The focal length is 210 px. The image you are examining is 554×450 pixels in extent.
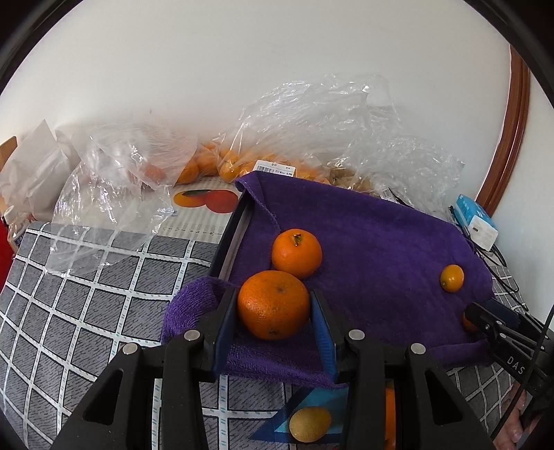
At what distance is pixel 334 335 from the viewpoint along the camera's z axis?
76 millimetres

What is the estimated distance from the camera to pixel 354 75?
10.52 inches

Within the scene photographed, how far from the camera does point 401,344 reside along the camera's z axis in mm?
140

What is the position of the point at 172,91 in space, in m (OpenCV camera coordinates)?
(-0.180, -0.264, 0.276)

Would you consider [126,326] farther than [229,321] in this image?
Yes

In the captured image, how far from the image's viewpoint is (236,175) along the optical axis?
288 millimetres

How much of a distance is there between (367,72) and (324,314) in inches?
15.61

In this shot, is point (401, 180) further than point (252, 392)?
Yes

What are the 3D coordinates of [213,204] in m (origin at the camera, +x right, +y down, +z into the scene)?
(-0.074, -0.045, 0.253)

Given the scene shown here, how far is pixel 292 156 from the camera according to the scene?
0.29 m

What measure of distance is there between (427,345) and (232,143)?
1.123ft

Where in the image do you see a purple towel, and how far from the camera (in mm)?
(374, 235), 245 mm

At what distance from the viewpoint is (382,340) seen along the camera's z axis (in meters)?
0.14

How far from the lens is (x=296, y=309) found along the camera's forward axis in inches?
3.99

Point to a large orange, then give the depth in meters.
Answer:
[274, 304], 0.099 meters

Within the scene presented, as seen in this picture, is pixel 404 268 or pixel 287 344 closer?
pixel 287 344

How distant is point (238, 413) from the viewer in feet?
0.32

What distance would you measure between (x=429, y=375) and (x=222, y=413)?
11.4 cm

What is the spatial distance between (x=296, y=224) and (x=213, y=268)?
0.12 meters
